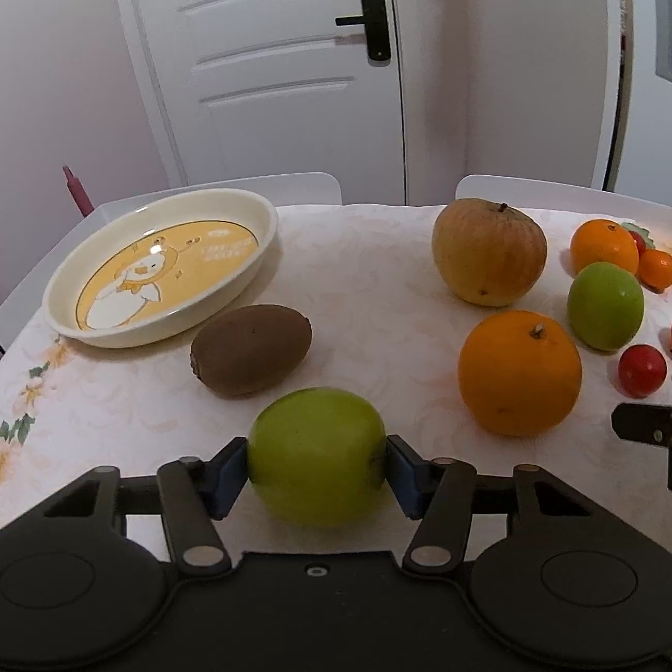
Q: I'm wondering how far the small green apple seen at [318, 455] is from the brown kiwi seen at [252, 357].
A: 0.080 meters
Q: For a 0.06 meters opening, is the brown kiwi narrow enough? Yes or no?
A: yes
Q: ok so the brown kiwi and the small green apple, which one is further away from the camera in this shot
A: the brown kiwi
Q: The brown kiwi length?
A: 0.067 meters
